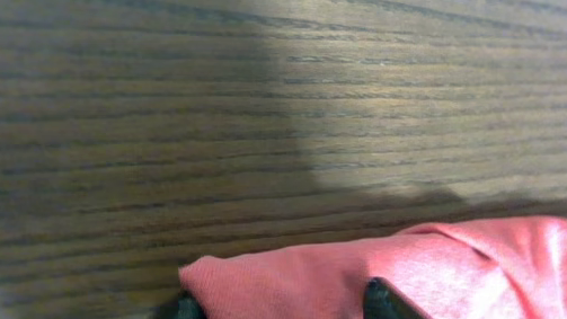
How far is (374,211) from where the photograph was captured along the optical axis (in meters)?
0.127

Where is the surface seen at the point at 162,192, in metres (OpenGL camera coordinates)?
(-0.035, -0.010, -0.107)

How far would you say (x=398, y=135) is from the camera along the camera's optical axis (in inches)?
5.16

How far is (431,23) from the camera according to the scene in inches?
5.43

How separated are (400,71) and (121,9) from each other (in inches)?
3.69

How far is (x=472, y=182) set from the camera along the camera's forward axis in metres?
0.140

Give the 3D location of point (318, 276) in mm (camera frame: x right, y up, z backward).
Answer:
(9, -32, -98)

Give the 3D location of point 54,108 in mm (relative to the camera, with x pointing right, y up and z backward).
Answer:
(-62, 14, -99)

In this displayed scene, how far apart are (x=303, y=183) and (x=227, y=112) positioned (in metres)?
0.033

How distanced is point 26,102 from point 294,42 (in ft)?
0.259

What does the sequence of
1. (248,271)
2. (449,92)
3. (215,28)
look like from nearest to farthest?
(248,271) → (215,28) → (449,92)

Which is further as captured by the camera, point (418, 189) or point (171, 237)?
point (418, 189)

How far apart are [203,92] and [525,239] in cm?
12.1

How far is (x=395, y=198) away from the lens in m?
0.129

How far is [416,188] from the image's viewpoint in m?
0.132

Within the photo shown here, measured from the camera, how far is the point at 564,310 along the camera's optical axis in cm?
12.9

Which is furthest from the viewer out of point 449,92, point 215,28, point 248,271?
point 449,92

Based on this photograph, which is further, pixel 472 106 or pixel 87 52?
pixel 472 106

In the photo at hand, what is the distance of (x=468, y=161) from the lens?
0.459 feet

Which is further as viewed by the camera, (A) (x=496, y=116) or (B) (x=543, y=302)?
(A) (x=496, y=116)

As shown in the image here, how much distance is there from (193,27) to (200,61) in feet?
0.034

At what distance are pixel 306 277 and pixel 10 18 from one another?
0.104 m

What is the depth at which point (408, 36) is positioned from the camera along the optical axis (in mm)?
134
